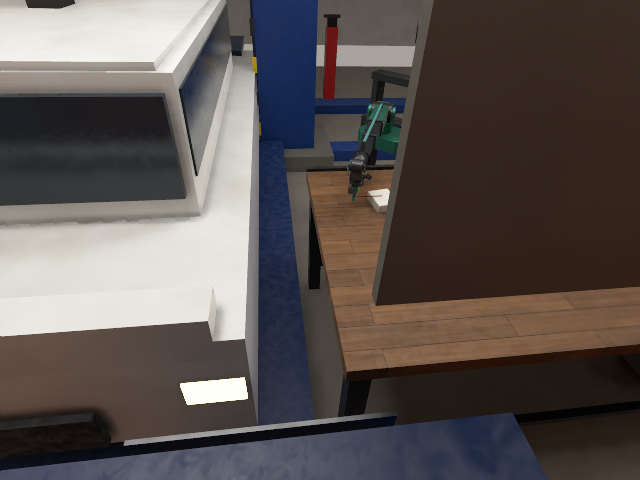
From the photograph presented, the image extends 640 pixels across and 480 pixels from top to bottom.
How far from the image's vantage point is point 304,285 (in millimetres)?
2773

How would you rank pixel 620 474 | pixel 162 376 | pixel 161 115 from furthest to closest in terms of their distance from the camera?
pixel 620 474, pixel 161 115, pixel 162 376

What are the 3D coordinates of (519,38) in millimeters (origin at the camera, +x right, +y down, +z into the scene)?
(305, -308, 568)

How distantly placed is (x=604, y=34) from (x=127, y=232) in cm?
164.8

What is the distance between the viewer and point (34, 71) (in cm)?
127.1

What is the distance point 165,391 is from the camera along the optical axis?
1.316 metres

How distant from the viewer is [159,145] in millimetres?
1434

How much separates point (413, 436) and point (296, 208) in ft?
9.827

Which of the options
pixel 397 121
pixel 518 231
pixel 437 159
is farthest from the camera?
pixel 397 121

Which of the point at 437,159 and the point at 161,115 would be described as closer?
the point at 437,159

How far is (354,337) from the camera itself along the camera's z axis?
130.5cm

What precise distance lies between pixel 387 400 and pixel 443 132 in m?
1.816

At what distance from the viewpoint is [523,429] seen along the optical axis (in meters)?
1.992

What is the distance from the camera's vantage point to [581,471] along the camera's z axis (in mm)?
1840

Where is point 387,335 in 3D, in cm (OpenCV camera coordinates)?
(23.9, 33.8, 131.7)

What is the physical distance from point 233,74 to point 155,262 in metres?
2.651

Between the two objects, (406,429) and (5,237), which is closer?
(406,429)

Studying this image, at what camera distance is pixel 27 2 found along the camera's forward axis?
6.914 ft

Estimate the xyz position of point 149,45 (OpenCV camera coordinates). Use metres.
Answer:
(-0.689, -0.786, 1.503)

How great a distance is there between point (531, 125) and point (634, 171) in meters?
0.287

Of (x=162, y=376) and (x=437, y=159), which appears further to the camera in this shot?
(x=162, y=376)

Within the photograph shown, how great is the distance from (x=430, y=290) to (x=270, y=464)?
518mm

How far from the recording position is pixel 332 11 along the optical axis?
8951mm
